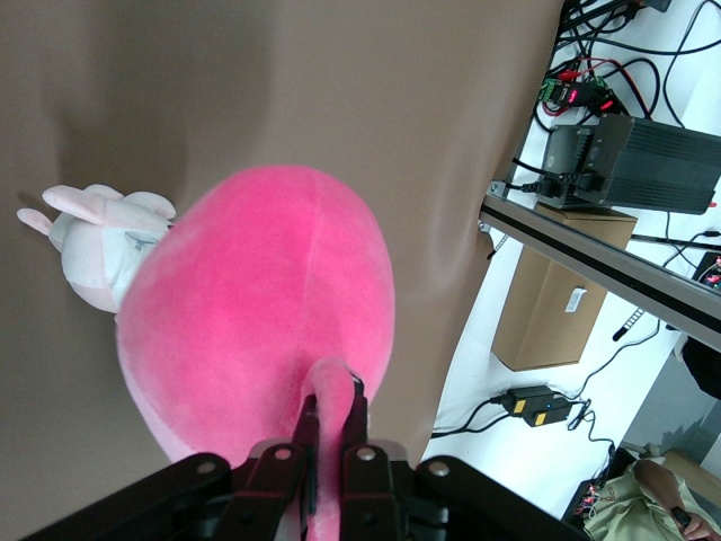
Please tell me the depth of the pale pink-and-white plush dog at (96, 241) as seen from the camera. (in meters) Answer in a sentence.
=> Looking through the camera, the pale pink-and-white plush dog at (96, 241) is about 0.375 m away.
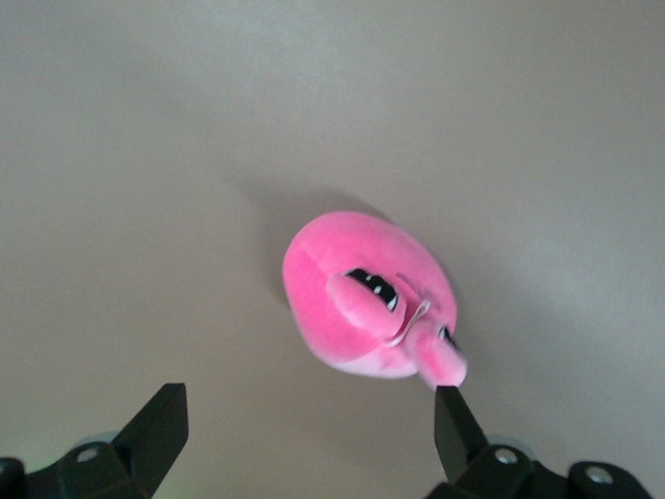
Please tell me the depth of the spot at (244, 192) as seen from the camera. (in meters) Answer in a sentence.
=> Looking through the camera, the spot at (244, 192) is about 0.488 m away.
